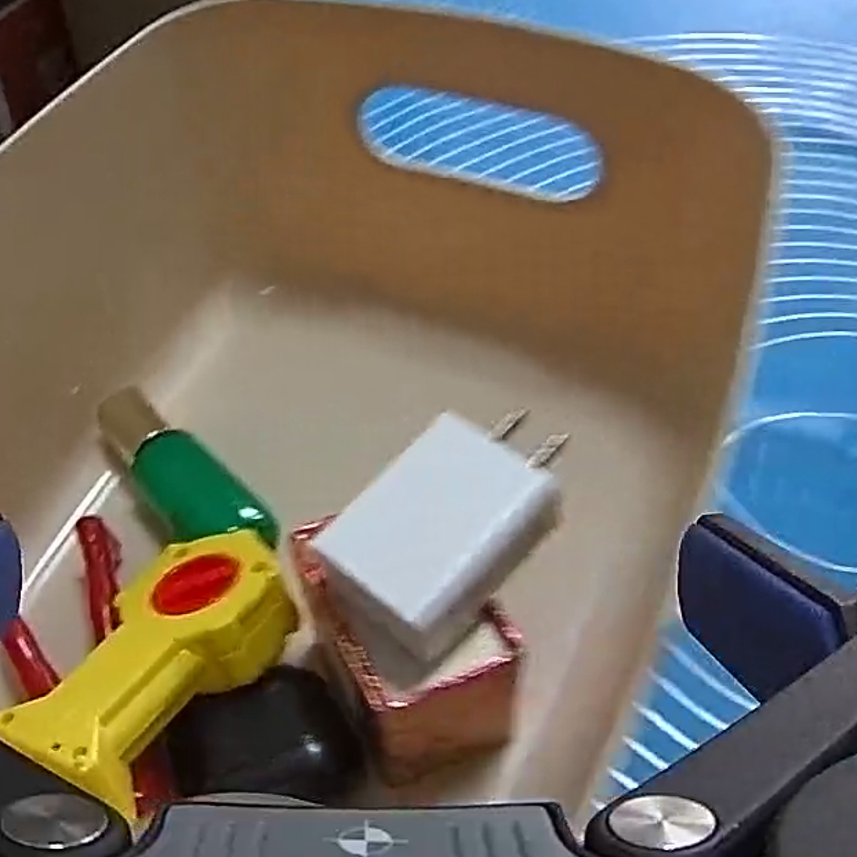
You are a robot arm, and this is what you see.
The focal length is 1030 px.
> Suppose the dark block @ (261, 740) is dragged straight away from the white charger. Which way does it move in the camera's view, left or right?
left
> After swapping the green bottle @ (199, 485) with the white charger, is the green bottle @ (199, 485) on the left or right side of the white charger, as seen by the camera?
right
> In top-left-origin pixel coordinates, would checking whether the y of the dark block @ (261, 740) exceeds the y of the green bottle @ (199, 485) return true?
yes
